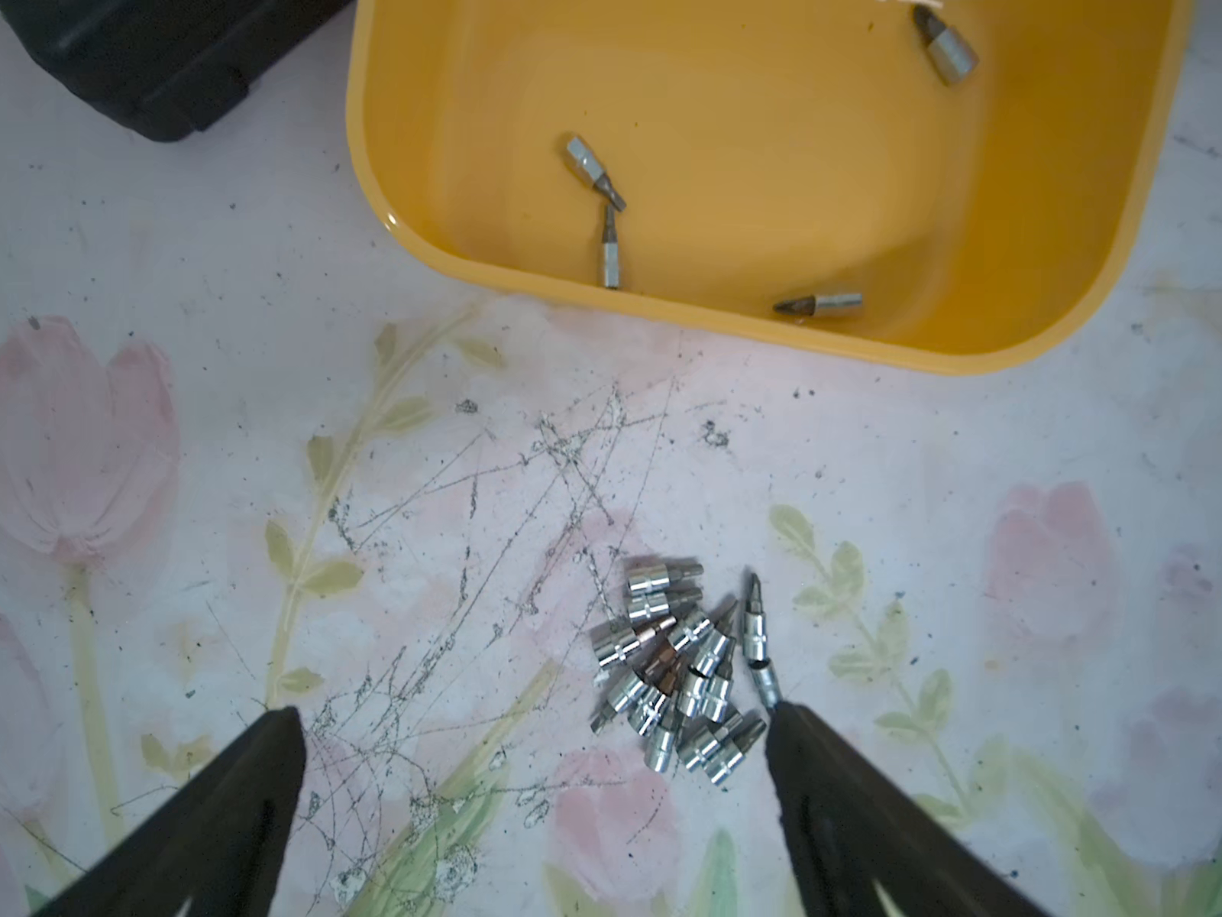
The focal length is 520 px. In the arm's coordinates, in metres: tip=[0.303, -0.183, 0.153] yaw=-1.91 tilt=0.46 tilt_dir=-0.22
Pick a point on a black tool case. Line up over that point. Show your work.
Black tool case: at (160, 55)
Going straight down, the gripper lands at: (554, 562)
Error right in the picture: about -0.143 m
Error up in the picture: about 0.185 m
Picture right, in the arm's axes = (cos(yaw), sin(yaw)) = (cos(-1.91), sin(-1.91)) = (-0.333, -0.943)
Picture up, in the arm's axes = (-sin(yaw), cos(yaw)) = (0.943, -0.333)
Move = error right * picture right + error up * picture up = -0.143 * (-0.333, -0.943) + 0.185 * (0.943, -0.333) = (0.222, 0.073) m
Goal = tip + move = (0.303, -0.183) + (0.222, 0.073) = (0.525, -0.110) m
Length of the move = sqrt(0.222^2 + 0.073^2) = 0.234 m
Lined up before moving (within 0.02 m)? 0.234 >= 0.02, so no
